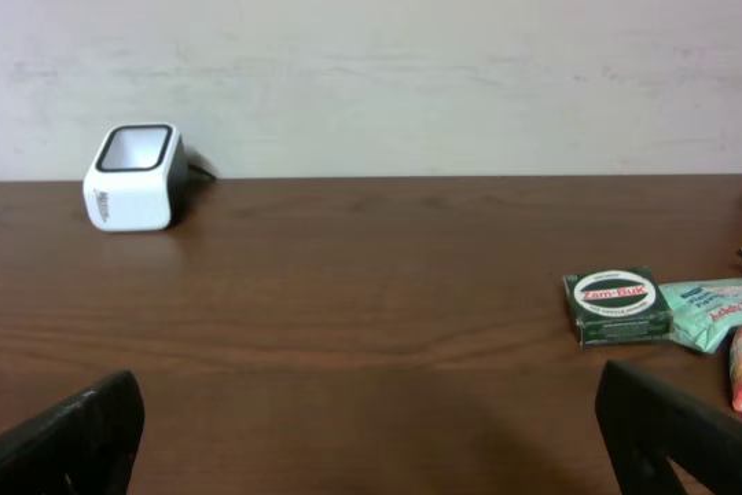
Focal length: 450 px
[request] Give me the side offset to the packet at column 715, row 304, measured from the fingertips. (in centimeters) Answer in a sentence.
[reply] The left-right offset of the packet at column 715, row 304 with respect to the end effector is 27.0 cm to the right.
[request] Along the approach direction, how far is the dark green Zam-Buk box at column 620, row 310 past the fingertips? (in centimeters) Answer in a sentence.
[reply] In the pointing direction, the distance still to close between the jaws and the dark green Zam-Buk box at column 620, row 310 is 21.3 cm.
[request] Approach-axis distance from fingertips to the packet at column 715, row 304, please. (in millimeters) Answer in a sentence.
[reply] The packet at column 715, row 304 lies ahead of the gripper tips, along the gripper axis, by 220 mm.
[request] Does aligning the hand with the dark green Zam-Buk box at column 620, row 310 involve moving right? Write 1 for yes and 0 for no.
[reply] 1
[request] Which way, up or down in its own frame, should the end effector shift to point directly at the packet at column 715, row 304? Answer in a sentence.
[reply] In the gripper's own frame, the vertical direction toward the packet at column 715, row 304 is down.
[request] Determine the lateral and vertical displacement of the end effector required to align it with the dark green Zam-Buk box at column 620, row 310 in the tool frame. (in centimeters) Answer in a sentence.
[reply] Aligning the claw with the dark green Zam-Buk box at column 620, row 310 in gripper coordinates takes 19.3 cm to the right and 11.2 cm down.
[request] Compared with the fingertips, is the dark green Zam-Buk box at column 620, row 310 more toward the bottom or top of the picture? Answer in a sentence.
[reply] The dark green Zam-Buk box at column 620, row 310 is closer to the top edge than the fingertips.
